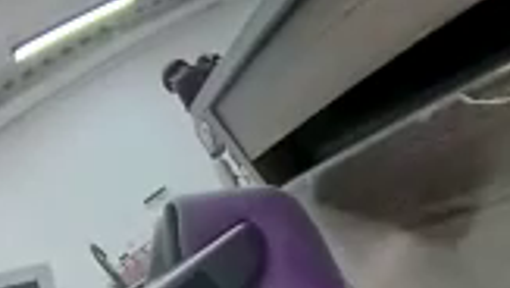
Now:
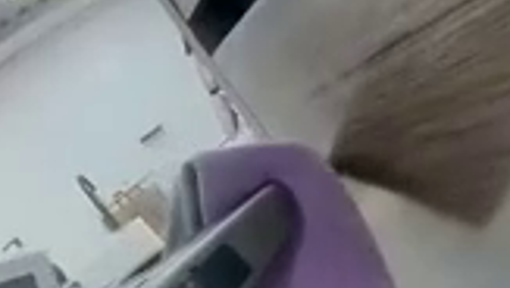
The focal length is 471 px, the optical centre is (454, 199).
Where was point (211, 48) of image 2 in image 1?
[273, 185]
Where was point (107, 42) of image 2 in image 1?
[109, 105]
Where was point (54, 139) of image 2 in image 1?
[58, 201]
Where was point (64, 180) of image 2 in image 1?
[73, 246]
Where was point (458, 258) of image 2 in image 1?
out of view
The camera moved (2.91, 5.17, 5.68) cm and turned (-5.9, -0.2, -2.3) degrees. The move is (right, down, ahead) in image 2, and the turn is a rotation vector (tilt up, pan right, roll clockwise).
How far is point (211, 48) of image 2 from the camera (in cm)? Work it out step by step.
Same point in image 1: (273, 185)
Lens distortion: too large to triangulate
Depth by eye: about 30.2 cm
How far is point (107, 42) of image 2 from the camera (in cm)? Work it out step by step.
Same point in image 1: (109, 105)
Lens distortion: too large to triangulate
Depth by eye: about 396.7 cm
